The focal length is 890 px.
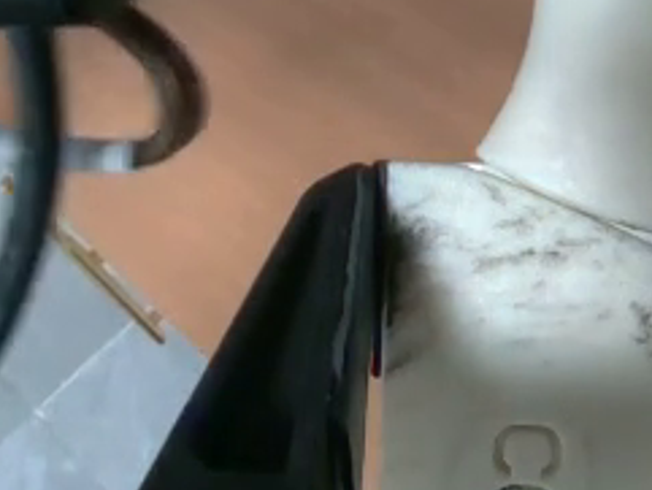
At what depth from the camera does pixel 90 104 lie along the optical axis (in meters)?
0.593

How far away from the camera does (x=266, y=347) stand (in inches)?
3.78

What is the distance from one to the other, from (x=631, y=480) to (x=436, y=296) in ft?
0.121

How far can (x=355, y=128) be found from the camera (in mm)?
523

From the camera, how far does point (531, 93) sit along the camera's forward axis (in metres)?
0.117

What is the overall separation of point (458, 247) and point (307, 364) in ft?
0.110

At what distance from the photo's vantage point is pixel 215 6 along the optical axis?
24.33 inches

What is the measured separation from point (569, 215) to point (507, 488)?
3.9 centimetres

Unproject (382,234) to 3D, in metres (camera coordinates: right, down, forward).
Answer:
(0.008, -0.002, 0.121)

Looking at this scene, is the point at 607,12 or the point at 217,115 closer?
the point at 607,12

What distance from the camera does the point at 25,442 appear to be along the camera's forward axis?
4.579ft

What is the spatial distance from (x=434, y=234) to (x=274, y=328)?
1.22 inches

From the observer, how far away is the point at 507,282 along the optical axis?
0.116 meters

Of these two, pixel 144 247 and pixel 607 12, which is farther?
pixel 144 247

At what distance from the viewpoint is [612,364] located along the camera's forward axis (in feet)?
0.374

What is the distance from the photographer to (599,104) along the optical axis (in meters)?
0.112

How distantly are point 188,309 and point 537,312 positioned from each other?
383 millimetres

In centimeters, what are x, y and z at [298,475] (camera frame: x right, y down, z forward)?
(-0.2, 2.1, 8.1)

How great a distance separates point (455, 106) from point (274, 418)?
440mm

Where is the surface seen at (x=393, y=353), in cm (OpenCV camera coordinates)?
(1.0, 1.5, 12.0)
